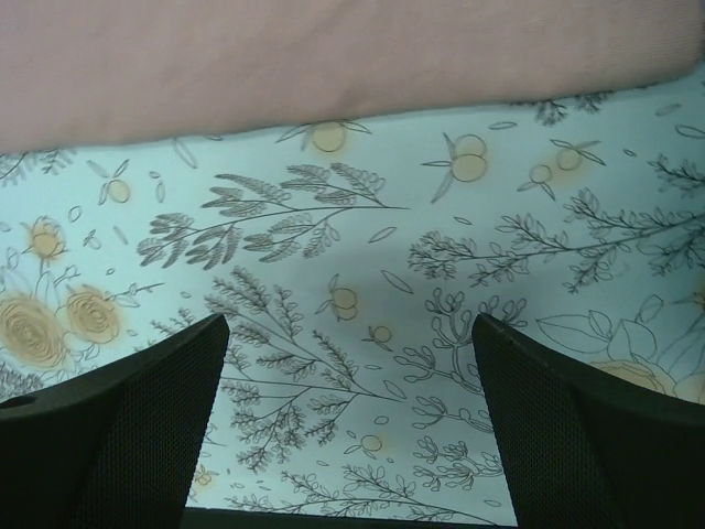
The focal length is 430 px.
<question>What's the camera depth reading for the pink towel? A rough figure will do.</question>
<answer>Approx. 157 mm</answer>
